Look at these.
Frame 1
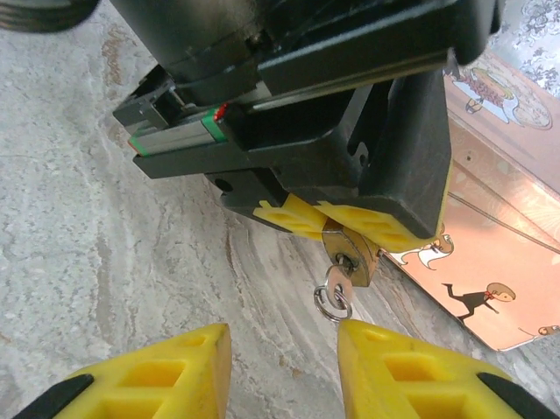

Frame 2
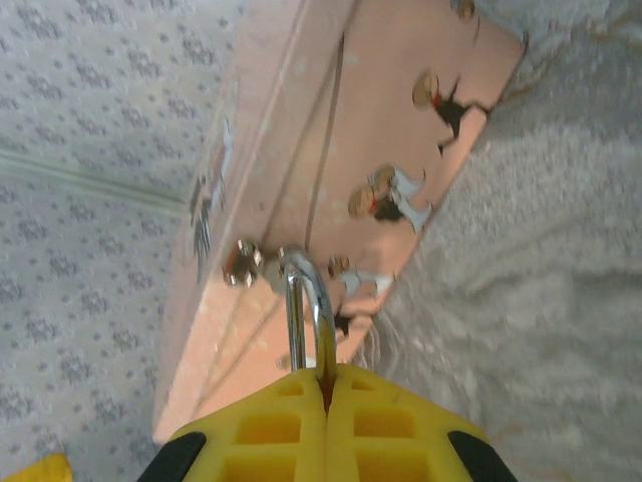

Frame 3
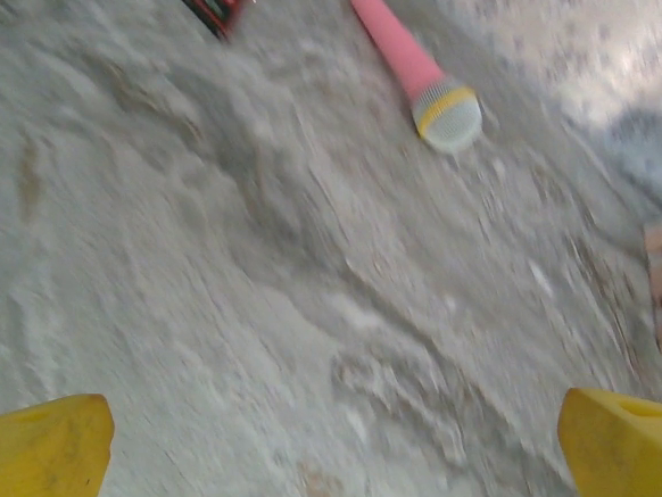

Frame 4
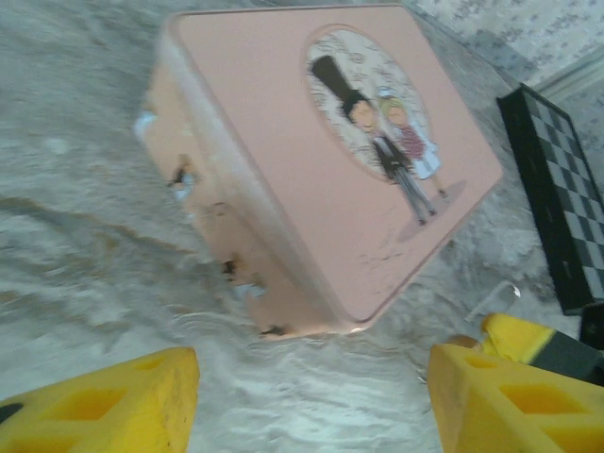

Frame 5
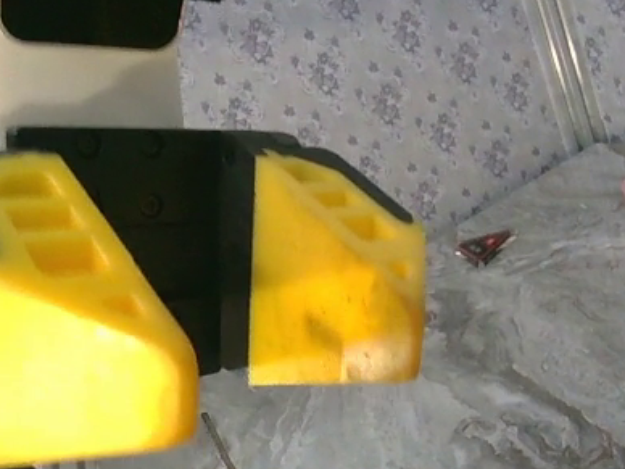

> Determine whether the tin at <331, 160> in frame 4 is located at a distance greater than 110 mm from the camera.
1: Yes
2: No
1
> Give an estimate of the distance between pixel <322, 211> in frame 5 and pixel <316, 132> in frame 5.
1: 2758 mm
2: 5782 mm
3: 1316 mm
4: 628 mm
4
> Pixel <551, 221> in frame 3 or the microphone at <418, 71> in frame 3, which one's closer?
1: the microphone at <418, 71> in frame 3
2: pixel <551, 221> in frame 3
1
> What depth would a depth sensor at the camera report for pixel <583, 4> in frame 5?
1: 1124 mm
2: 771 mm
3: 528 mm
2
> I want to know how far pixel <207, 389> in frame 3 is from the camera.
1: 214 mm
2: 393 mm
1
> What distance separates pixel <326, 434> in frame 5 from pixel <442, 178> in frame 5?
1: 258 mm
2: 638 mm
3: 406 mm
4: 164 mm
3
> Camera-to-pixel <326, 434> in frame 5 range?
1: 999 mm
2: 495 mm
2
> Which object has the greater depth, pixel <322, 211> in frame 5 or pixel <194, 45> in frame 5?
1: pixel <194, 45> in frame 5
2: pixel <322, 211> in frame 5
1
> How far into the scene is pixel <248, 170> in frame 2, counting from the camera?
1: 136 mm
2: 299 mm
1
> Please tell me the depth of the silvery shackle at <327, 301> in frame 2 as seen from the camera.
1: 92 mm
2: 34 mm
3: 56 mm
1
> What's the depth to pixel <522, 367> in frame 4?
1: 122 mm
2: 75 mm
2
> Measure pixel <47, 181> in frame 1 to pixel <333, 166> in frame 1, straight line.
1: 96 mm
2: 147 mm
2
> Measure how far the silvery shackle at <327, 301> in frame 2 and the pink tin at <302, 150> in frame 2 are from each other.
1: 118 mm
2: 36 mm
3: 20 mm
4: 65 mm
4
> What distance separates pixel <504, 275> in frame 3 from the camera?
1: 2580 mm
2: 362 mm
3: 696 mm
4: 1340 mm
2
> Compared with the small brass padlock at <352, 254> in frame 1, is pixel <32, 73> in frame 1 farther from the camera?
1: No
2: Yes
2
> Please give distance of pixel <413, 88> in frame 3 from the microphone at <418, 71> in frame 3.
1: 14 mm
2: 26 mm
1
